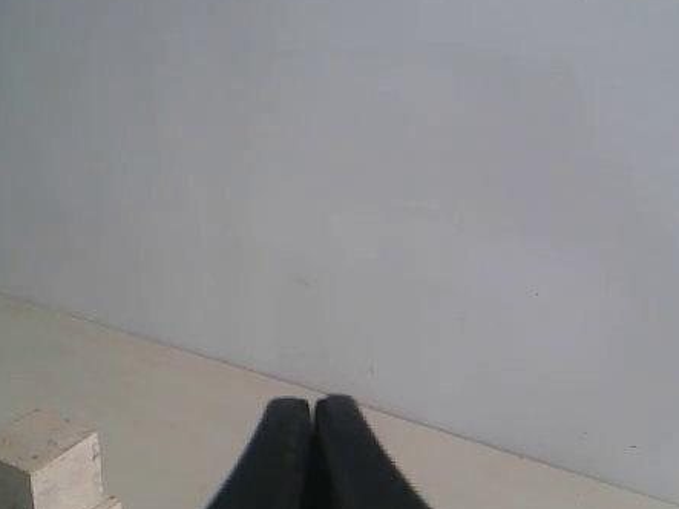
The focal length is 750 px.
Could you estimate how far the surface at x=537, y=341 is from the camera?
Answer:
0.700 metres
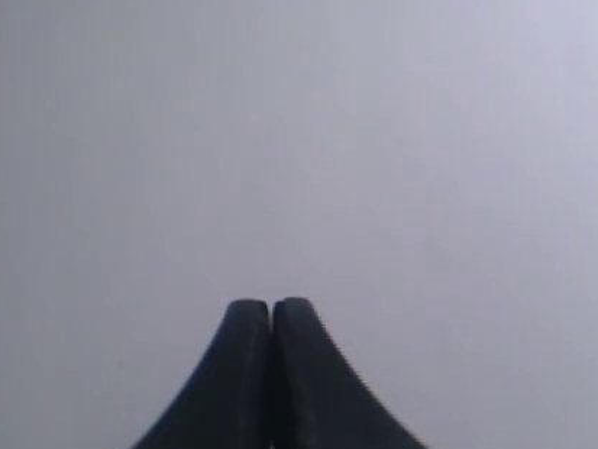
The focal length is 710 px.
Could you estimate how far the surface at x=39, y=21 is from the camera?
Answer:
0.429 metres
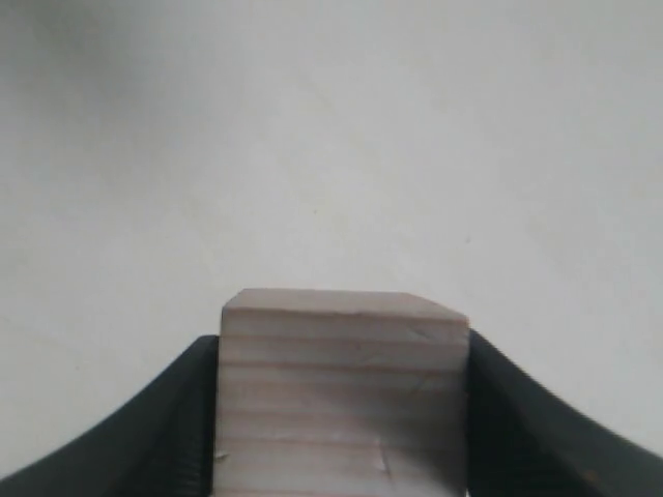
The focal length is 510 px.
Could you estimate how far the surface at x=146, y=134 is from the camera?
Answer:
0.225 metres
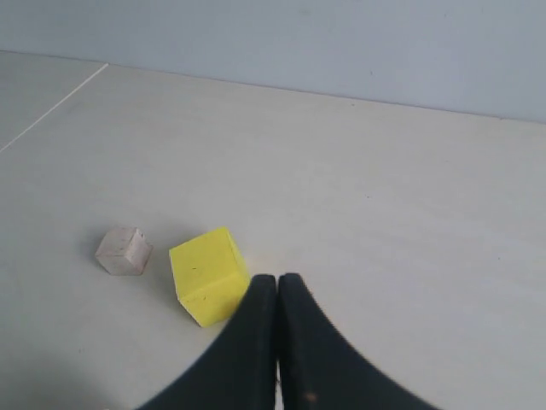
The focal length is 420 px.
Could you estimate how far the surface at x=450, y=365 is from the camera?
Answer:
0.338 metres
